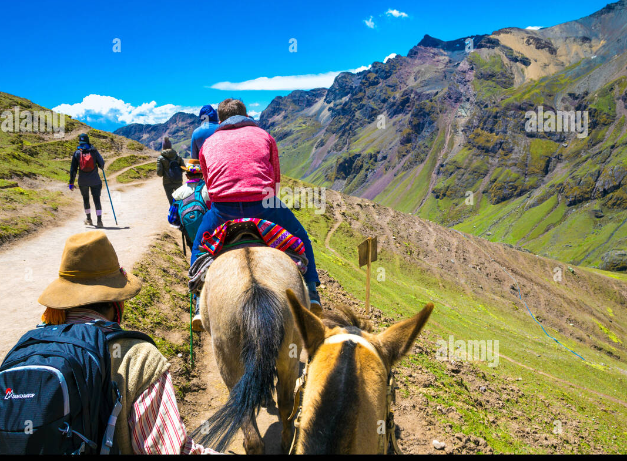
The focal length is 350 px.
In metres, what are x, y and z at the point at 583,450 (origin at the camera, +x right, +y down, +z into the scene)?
(6.77, 5.55, 9.42)

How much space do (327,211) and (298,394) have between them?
21.3m

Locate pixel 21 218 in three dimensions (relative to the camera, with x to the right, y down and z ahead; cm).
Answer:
(-1074, -43, 1245)

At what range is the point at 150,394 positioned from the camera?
2.41m

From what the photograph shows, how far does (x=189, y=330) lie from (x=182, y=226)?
282 cm

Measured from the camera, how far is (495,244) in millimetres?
33102

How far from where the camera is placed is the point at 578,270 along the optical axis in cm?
3889

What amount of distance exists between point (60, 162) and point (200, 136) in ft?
88.7

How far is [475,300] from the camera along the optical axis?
2323 cm

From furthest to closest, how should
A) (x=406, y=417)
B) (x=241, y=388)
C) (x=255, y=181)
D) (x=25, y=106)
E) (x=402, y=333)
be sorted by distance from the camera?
1. (x=25, y=106)
2. (x=406, y=417)
3. (x=255, y=181)
4. (x=241, y=388)
5. (x=402, y=333)

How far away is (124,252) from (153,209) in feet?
27.0

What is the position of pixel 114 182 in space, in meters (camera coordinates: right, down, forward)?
(-14.56, -3.53, 25.15)

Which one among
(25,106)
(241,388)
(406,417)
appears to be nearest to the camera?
(241,388)

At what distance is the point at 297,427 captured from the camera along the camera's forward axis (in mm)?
2362

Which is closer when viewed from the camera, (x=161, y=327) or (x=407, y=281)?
(x=161, y=327)

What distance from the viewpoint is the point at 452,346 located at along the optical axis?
543 inches

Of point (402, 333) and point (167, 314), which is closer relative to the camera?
point (402, 333)

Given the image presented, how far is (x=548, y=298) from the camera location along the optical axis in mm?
28390

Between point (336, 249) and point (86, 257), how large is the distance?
1838cm

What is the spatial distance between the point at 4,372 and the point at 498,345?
57.7 ft

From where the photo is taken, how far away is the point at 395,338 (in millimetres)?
2783

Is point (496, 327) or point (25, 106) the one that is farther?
point (25, 106)

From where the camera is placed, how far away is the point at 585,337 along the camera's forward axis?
26.0m
